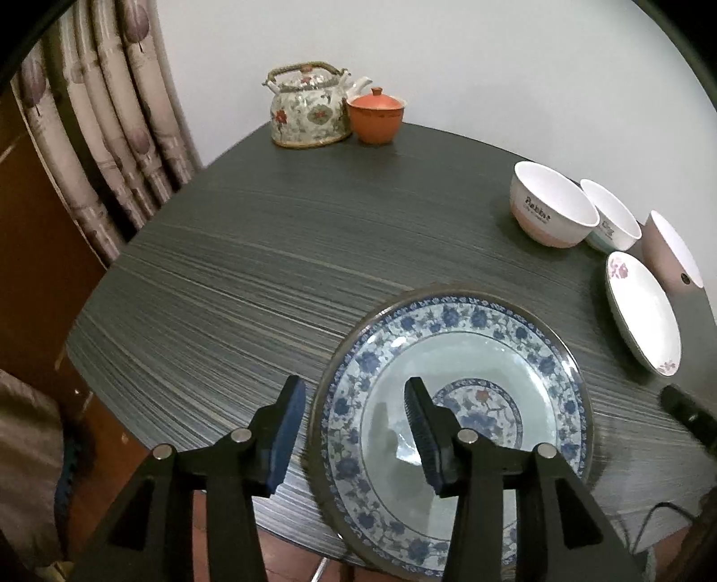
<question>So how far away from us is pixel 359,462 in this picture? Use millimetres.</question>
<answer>140 millimetres</answer>
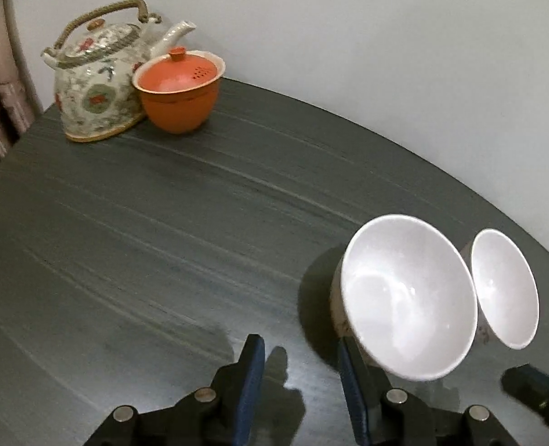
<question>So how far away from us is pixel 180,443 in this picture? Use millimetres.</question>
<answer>50 millimetres</answer>
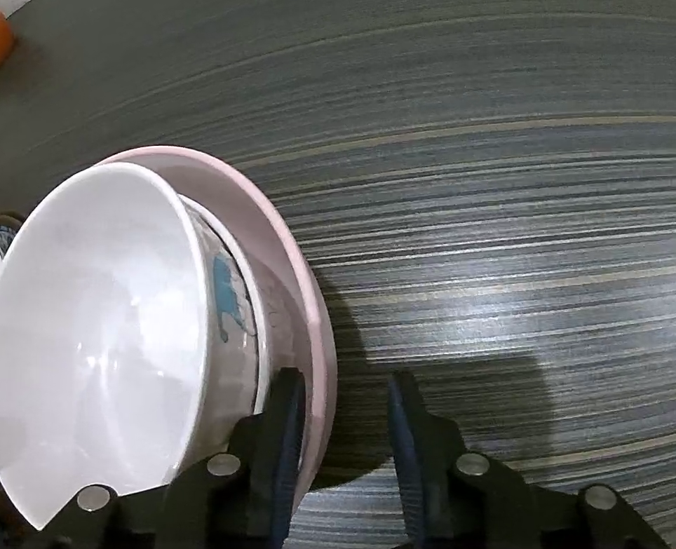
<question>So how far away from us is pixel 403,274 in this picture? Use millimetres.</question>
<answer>168 millimetres</answer>
